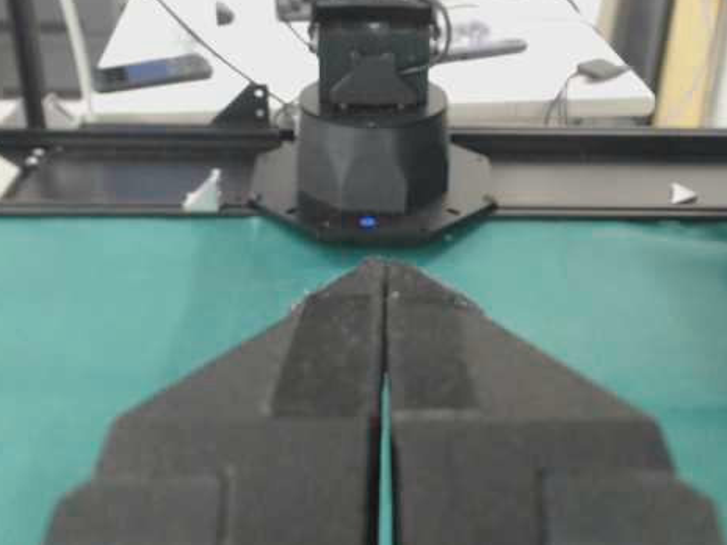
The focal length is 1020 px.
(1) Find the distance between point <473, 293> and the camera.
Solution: Roughly 28.5 in from the viewpoint.
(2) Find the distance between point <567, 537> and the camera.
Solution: Roughly 3.1 in from the viewpoint.
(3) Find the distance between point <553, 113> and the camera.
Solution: Roughly 46.8 in from the viewpoint.
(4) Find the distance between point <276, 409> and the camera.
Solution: Roughly 3.8 in from the viewpoint.
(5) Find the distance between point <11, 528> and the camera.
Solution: Roughly 20.5 in from the viewpoint.
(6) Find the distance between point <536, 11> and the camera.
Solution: Roughly 57.4 in from the viewpoint.
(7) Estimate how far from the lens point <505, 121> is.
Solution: The camera is 47.0 in from point <505, 121>.
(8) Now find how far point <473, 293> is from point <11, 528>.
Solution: approx 13.6 in
